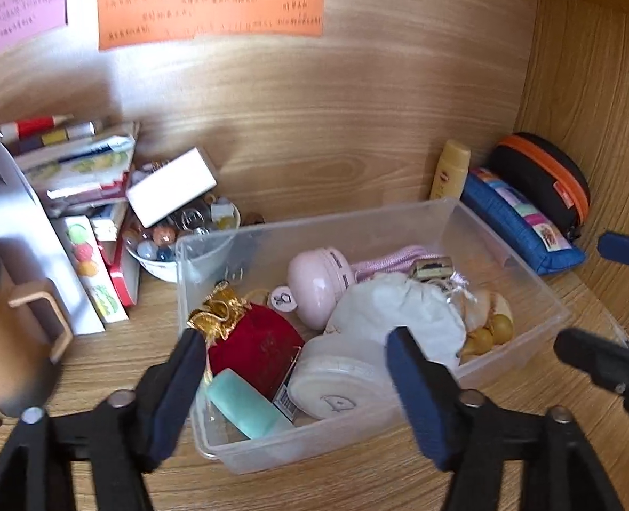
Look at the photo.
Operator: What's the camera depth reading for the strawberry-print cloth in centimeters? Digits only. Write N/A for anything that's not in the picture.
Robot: N/A
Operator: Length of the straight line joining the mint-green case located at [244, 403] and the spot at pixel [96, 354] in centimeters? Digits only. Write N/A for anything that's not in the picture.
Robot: 15.2
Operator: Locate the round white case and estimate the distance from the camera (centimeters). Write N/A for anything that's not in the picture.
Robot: [335, 384], 16.8cm
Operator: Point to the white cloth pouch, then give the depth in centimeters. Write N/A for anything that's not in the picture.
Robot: [398, 315], 17.7cm
